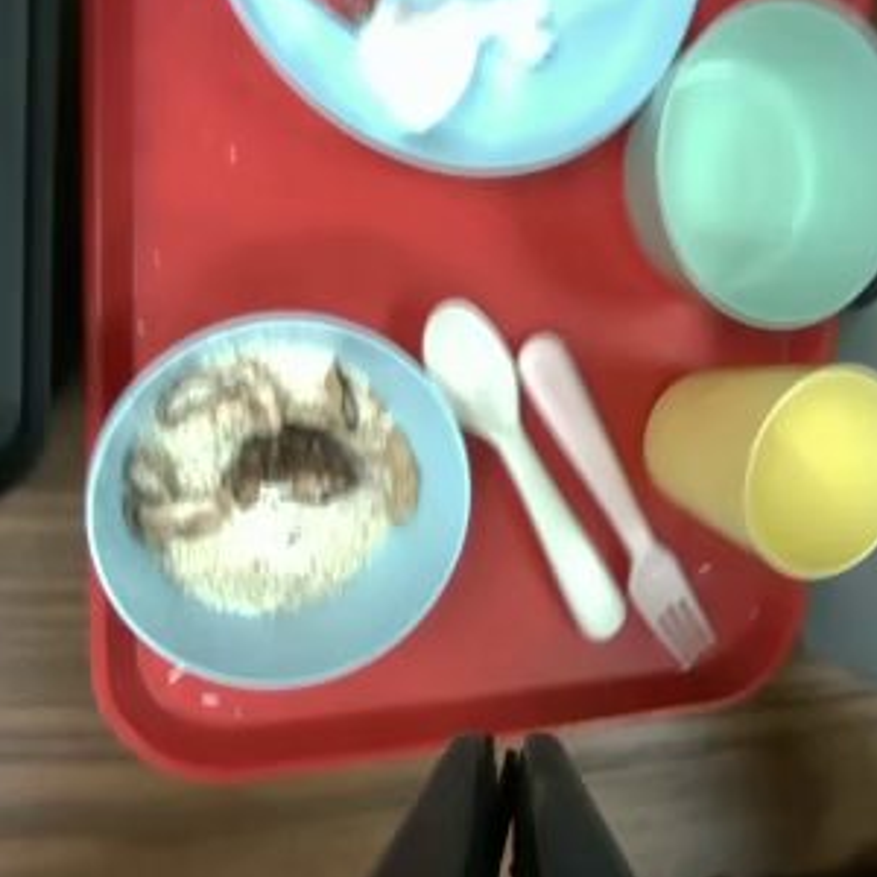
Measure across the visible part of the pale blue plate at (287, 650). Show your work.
Physical size ≈ 12.3 cm
Edge pixels: (277, 314), (277, 688)
Size in the image = 688 - 314 = 374 px
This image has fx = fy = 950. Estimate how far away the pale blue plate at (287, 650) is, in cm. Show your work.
Depth = focal length × physical size / size in the image = 950 × 12.3 / 374 = 31.2 cm
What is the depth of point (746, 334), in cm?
41.1
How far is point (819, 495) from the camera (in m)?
0.355
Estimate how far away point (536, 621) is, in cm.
39.3
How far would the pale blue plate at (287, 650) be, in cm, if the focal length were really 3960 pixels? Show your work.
Depth = focal length × physical size / size in the image = 3960 × 12.3 / 374 = 130.2 cm
